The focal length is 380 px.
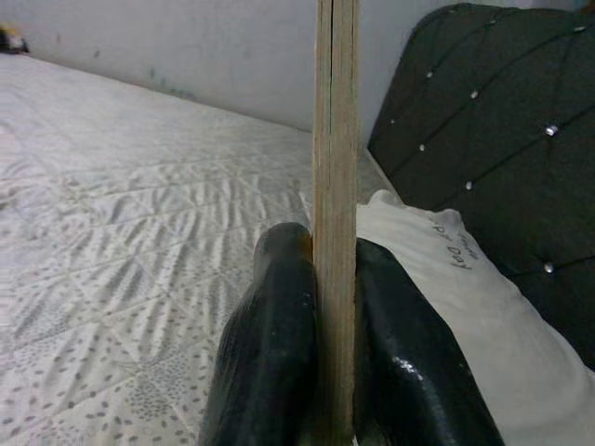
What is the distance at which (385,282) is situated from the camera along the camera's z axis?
0.070m

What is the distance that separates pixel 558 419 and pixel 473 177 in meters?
0.562

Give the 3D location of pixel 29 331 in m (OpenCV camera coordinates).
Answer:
(-0.313, 0.127, 0.434)

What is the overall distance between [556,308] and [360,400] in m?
0.639

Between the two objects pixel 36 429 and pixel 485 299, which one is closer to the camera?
pixel 36 429

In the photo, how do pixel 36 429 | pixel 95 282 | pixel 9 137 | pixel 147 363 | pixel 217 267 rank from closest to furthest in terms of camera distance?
pixel 36 429 → pixel 147 363 → pixel 95 282 → pixel 217 267 → pixel 9 137

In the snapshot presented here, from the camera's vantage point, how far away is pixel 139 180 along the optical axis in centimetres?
78.6

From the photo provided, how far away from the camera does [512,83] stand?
0.763m

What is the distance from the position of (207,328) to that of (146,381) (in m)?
0.107

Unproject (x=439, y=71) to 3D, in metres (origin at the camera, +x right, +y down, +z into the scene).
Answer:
(0.386, -0.418, 1.047)

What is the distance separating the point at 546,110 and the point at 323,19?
74.4 centimetres

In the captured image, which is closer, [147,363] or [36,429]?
[36,429]

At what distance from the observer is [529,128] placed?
69.5cm

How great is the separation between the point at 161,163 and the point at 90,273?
0.402 m

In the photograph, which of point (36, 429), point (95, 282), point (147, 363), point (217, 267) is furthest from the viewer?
point (217, 267)

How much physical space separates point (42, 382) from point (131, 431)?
110mm

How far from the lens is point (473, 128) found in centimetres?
85.1

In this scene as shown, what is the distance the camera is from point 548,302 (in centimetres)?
58.5

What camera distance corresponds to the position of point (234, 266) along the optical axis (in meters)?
0.644

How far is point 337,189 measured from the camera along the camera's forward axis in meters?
0.075

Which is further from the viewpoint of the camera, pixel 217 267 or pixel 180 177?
pixel 180 177

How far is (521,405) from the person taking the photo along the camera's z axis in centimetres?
35.8

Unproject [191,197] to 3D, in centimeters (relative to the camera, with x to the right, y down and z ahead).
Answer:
(-22.8, -5.0, 79.1)
